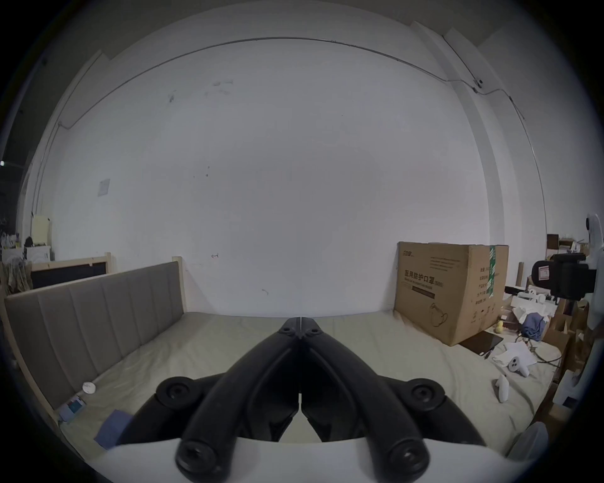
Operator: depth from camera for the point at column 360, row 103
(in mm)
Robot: 1127 millimeters
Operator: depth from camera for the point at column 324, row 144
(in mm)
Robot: 1118 millimeters
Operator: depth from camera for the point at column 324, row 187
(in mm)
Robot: 1124 millimeters
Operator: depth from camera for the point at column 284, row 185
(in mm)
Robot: 1107 millimeters
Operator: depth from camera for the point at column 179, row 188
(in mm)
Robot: 1053 millimeters
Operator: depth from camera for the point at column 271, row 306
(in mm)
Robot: 1112 millimeters
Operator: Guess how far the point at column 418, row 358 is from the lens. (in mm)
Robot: 559 millimeters
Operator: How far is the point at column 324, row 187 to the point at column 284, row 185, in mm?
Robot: 263 millimeters
